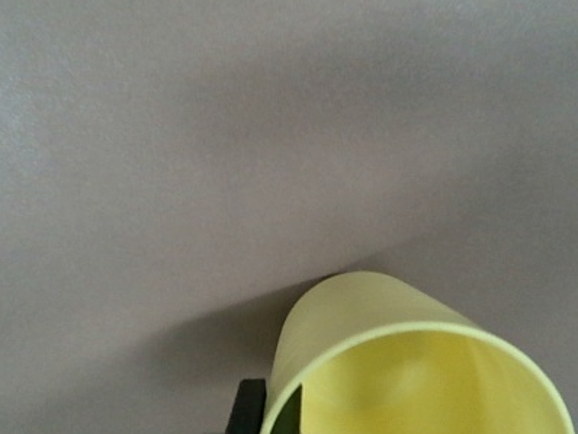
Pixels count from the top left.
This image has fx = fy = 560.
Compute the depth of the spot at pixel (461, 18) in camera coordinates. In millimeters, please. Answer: Approximately 187 millimetres.
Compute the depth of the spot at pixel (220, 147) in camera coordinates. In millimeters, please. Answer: Approximately 186 millimetres.
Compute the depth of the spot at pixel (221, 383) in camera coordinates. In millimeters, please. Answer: Approximately 203 millimetres.
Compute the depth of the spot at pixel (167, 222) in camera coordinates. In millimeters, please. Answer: Approximately 189 millimetres.
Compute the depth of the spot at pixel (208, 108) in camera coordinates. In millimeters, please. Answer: Approximately 183 millimetres.
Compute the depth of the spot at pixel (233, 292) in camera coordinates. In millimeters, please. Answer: Approximately 197 millimetres.
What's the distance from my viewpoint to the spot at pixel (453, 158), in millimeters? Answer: Approximately 196 millimetres.
